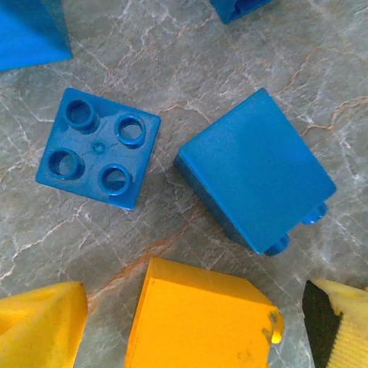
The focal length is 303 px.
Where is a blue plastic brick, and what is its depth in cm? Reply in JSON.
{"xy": [253, 180], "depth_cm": 8.6}
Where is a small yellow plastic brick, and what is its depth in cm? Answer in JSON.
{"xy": [194, 329], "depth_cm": 8.3}
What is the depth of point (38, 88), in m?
0.112
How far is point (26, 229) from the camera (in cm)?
10.9
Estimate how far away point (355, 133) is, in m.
0.125
